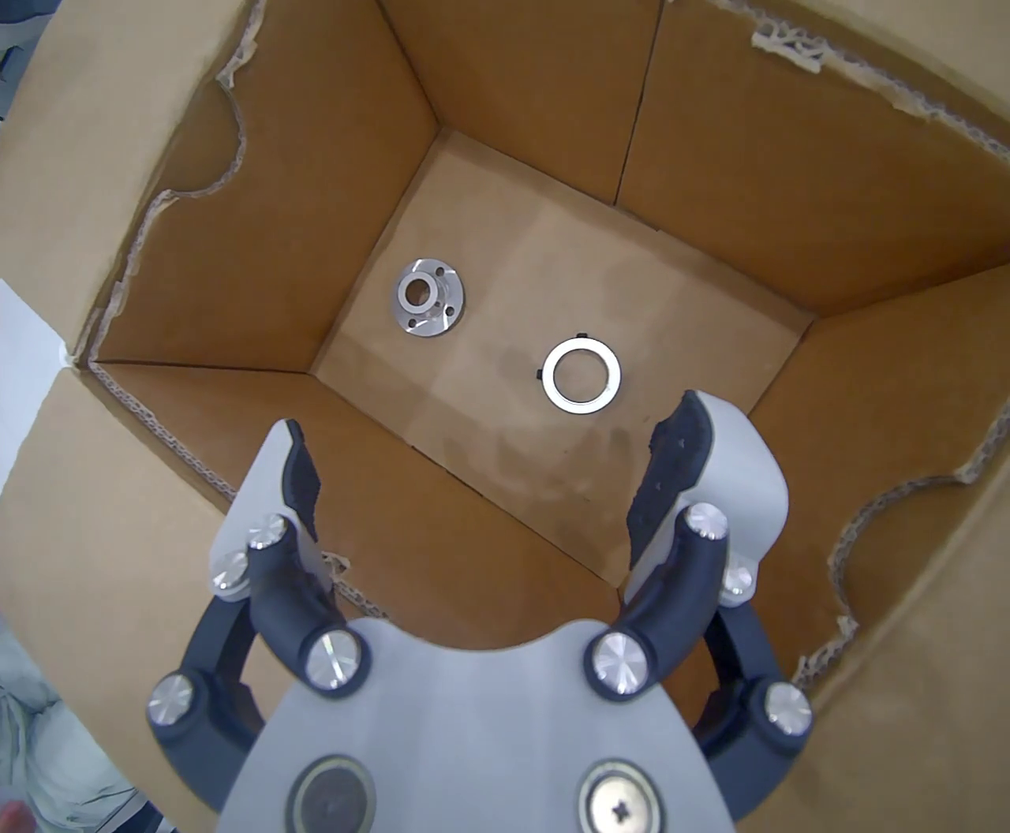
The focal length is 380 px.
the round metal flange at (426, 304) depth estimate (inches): 10
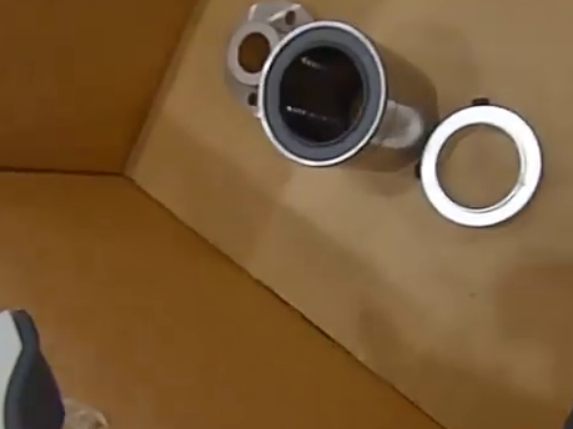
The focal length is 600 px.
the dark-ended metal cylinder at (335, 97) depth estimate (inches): 9
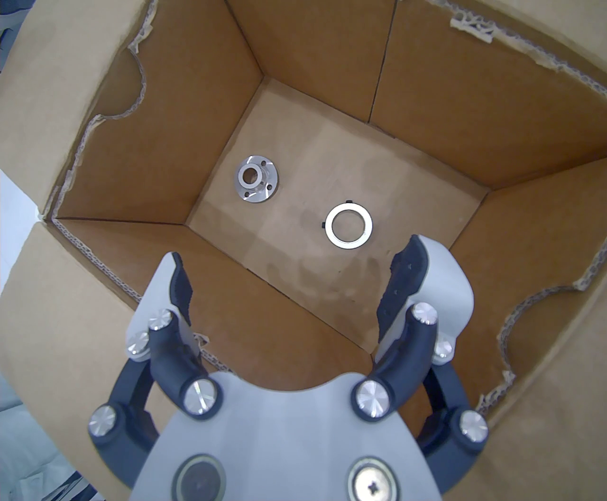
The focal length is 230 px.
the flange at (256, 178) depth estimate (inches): 11
